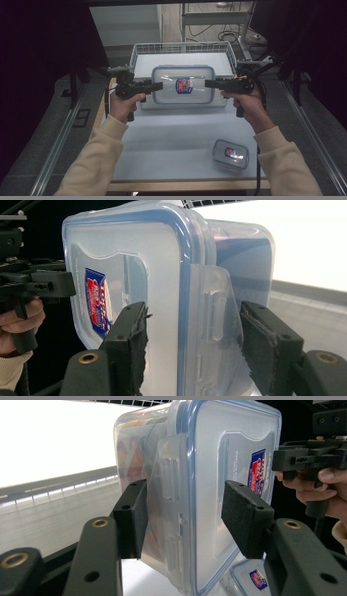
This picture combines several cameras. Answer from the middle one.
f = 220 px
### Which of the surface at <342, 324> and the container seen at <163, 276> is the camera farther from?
surface at <342, 324>

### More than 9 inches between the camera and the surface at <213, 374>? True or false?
false

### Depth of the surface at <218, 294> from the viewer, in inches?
3.2

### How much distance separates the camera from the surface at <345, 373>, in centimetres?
6.0

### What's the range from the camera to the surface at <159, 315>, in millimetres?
96

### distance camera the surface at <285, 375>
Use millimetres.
71

